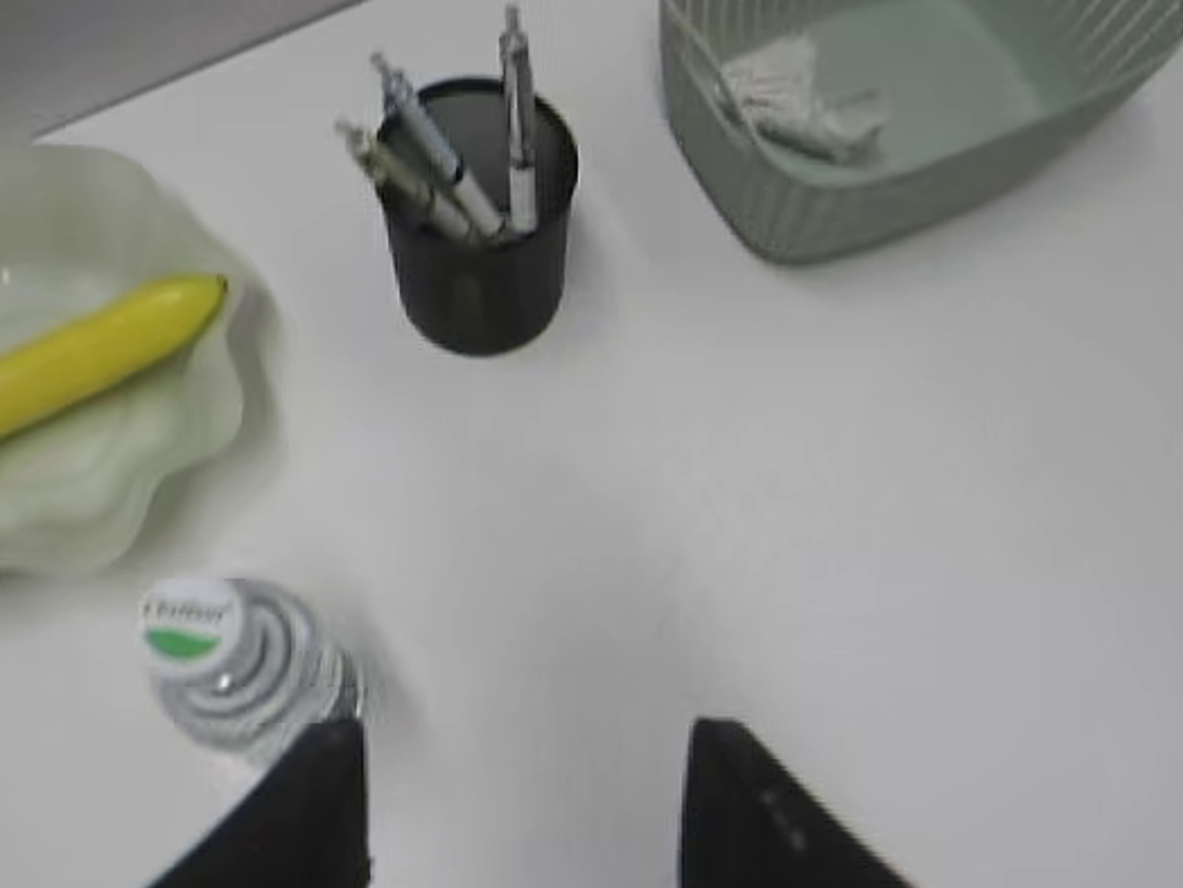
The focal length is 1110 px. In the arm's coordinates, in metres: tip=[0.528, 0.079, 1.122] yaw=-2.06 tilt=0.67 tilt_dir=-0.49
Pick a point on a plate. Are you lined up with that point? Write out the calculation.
Plate: pixel (141, 204)
Going straight down, the gripper lands at: (502, 835)
Error right in the image ~ -0.164 m
Error up in the image ~ 0.266 m
Image right, in the arm's axes = (cos(yaw), sin(yaw)) = (cos(-2.06), sin(-2.06)) = (-0.470, -0.883)
Image up, in the arm's axes = (-sin(yaw), cos(yaw)) = (0.883, -0.470)
Move = error right * image right + error up * image up = -0.164 * (-0.470, -0.883) + 0.266 * (0.883, -0.470) = (0.312, 0.020) m
Goal = tip + move = (0.528, 0.079) + (0.312, 0.020) = (0.840, 0.099) m
Distance to move = sqrt(0.312**2 + 0.020**2) = 0.313 m
Lined up (within 0.02 m)? 0.313 >= 0.02, so no
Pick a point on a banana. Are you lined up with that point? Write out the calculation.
Banana: pixel (14, 401)
Going straight down, the gripper lands at: (502, 835)
Error right in the image ~ -0.212 m
Error up in the image ~ 0.177 m
Image right, in the arm's axes = (cos(yaw), sin(yaw)) = (cos(-2.06), sin(-2.06)) = (-0.470, -0.883)
Image up, in the arm's axes = (-sin(yaw), cos(yaw)) = (0.883, -0.470)
Move = error right * image right + error up * image up = -0.212 * (-0.470, -0.883) + 0.177 * (0.883, -0.470) = (0.256, 0.104) m
Goal = tip + move = (0.528, 0.079) + (0.256, 0.104) = (0.784, 0.183) m
Distance to move = sqrt(0.256**2 + 0.104**2) = 0.276 m
Lined up (within 0.02 m)? 0.276 >= 0.02, so no
